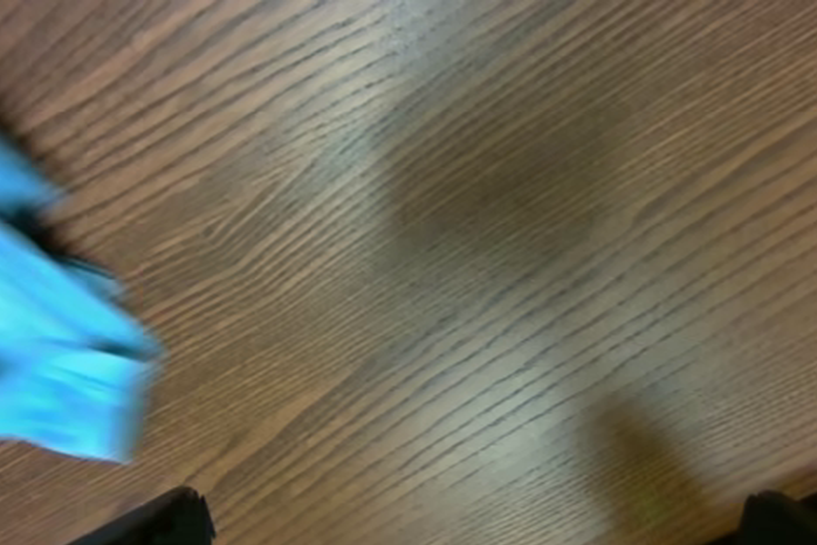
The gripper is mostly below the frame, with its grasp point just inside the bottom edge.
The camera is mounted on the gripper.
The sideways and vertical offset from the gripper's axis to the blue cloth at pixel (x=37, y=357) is 20.8cm left and 5.9cm down.
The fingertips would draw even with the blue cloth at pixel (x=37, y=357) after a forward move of 15.9cm.
